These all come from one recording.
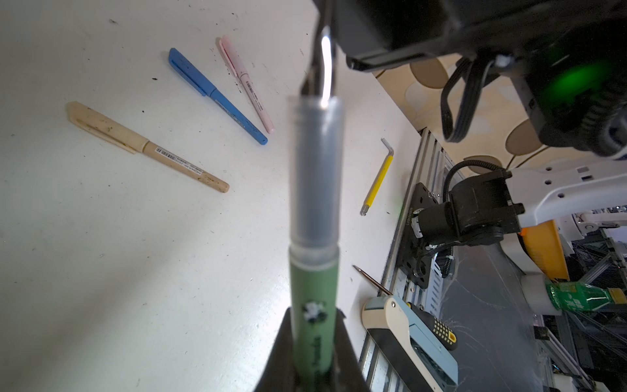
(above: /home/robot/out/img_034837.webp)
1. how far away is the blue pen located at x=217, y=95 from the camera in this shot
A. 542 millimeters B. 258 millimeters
B
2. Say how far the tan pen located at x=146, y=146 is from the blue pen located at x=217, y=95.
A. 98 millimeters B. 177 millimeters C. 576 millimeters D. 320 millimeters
A
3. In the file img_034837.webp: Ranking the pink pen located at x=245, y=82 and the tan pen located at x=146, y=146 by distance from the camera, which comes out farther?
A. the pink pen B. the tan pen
A
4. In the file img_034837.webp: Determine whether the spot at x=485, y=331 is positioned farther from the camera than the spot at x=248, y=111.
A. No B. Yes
B
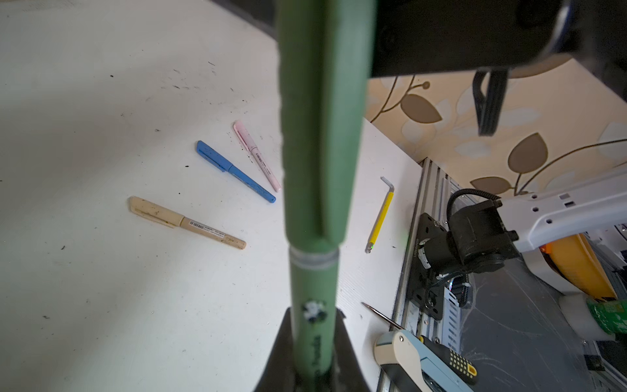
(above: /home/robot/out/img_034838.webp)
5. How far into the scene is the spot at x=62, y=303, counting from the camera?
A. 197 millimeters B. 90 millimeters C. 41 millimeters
A
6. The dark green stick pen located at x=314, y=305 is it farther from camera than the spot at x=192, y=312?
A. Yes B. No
B
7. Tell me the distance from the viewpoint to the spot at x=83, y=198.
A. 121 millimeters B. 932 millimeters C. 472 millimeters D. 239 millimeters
D
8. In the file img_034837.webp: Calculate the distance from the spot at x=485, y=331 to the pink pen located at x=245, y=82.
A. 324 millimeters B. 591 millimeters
B
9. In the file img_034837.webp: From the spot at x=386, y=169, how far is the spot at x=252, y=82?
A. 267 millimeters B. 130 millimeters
A
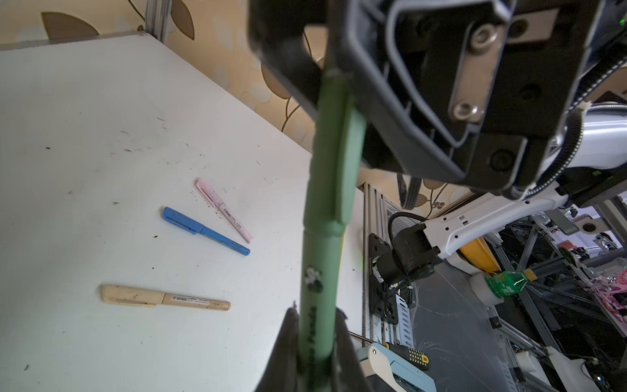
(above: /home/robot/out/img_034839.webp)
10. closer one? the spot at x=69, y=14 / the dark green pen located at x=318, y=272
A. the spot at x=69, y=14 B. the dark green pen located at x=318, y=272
B
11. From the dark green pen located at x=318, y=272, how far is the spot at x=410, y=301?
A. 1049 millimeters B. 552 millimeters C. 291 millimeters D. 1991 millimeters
B
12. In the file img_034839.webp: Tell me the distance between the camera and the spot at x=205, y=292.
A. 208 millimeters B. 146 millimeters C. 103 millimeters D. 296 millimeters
D
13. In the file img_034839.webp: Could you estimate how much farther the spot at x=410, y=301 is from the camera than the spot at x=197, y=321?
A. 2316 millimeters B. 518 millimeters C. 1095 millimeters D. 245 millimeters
D
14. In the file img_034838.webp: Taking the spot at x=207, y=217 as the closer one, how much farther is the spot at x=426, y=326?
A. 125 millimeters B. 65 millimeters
B
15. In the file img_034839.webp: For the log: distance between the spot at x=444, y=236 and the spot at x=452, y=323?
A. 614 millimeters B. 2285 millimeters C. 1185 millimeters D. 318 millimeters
D
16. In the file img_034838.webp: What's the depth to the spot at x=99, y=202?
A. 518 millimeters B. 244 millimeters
B
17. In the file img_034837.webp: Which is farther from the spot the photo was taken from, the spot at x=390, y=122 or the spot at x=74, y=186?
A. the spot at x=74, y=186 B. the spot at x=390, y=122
B
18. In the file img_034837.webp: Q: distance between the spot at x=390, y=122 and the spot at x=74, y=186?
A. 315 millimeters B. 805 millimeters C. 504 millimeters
C
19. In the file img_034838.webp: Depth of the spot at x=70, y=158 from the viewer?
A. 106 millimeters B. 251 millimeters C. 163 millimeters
B
